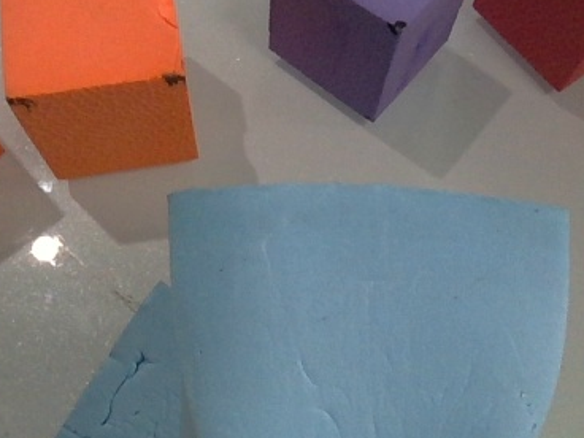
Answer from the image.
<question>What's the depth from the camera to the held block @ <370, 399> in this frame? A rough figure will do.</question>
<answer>roughly 8 centimeters</answer>
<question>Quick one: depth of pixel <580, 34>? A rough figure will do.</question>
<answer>roughly 27 centimeters</answer>
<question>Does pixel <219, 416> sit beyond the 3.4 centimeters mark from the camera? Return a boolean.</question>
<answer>true</answer>
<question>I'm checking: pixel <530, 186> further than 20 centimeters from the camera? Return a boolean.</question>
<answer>true</answer>
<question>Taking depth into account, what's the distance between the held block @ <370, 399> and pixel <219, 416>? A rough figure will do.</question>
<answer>roughly 2 centimeters</answer>
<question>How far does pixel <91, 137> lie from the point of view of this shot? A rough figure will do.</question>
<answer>roughly 24 centimeters</answer>
